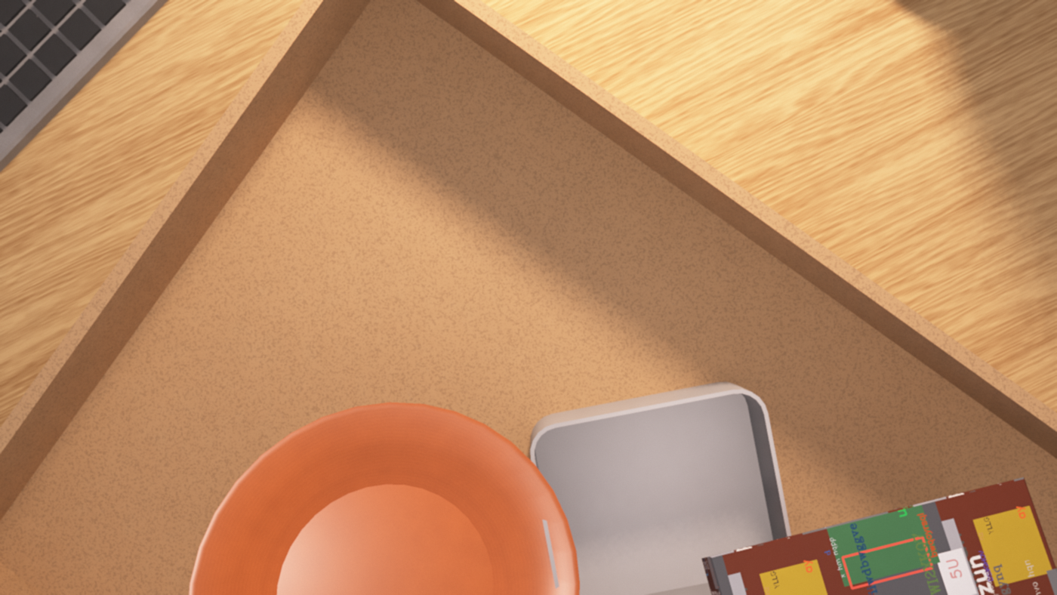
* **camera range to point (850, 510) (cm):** 62
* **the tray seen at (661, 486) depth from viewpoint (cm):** 62
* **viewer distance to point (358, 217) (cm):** 62
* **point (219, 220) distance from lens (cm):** 62
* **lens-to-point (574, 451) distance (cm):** 62
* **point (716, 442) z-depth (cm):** 62
